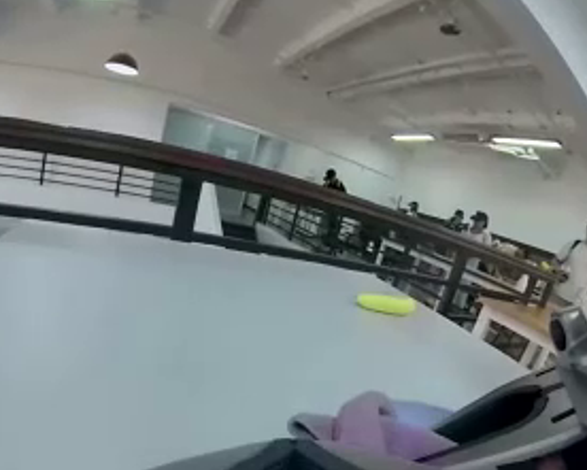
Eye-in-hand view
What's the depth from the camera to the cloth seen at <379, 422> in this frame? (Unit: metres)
0.15 m.
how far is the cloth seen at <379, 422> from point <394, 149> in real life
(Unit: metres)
7.23 m.
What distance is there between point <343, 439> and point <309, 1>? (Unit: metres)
5.35 m.
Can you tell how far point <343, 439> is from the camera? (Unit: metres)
0.14 m.
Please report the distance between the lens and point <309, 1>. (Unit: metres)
4.20 m.
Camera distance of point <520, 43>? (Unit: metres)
1.51 m.
